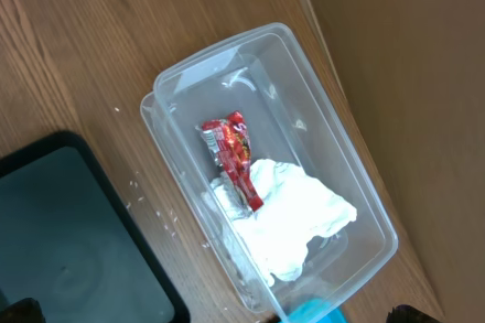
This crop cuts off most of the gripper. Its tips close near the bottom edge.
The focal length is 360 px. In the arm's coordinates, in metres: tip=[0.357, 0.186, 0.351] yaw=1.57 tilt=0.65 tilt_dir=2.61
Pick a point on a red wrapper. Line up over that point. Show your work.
Red wrapper: pixel (224, 131)
Where the gripper would land: (109, 246)
Gap right in the picture ≈ 0.138 m
Gap up in the picture ≈ 0.149 m
Picture right, in the arm's axes = (cos(yaw), sin(yaw)) = (cos(1.57), sin(1.57)) = (0.001, 1.000)
Picture up, in the arm's axes = (-sin(yaw), cos(yaw)) = (-1.000, 0.001)
Move = gap right × picture right + gap up × picture up = 0.138 × (0.001, 1.000) + 0.149 × (-1.000, 0.001) = (-0.149, 0.138) m
Target = tip + move = (0.357, 0.186) + (-0.149, 0.138) = (0.208, 0.324) m
Length of the move = √((-0.149)² + 0.138²) = 0.203 m
Lined up already (within 0.02 m)? 0.203 ≥ 0.02, so no
